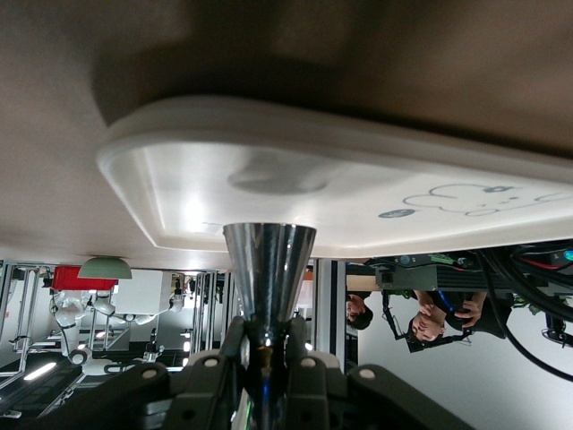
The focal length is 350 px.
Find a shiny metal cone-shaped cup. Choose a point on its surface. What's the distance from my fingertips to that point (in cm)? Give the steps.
Where the fingertips would meet: pixel (267, 350), depth ≈ 16.4 cm
Shiny metal cone-shaped cup: pixel (269, 253), depth ≈ 13.6 cm
Forward = object depth - fingertip depth = 13.6 - 16.4 = -2.8 cm
Right of the fingertips ≈ 0.3 cm
Down from the fingertips ≈ -4.9 cm
Distance = sqrt(forward^2 + right^2 + down^2) = sqrt((-2.8)^2 + 0.3^2 + (-4.9)^2) = 5.7 cm
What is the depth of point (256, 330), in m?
0.138
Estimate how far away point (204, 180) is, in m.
0.131
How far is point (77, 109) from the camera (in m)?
0.092
